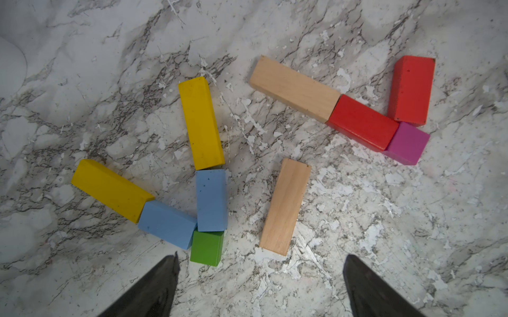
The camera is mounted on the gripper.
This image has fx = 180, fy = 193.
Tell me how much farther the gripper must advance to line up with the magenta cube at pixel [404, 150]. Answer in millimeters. 94
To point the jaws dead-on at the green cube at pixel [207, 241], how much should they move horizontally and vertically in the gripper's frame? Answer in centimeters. left by 5.1; down by 6.5
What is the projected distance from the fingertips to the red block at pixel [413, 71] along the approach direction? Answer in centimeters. 12.7
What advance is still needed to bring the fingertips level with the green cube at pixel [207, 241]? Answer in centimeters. 6.8
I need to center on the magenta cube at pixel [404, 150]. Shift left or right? right
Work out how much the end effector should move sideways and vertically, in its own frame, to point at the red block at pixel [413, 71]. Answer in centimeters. right by 15.2; up by 8.3
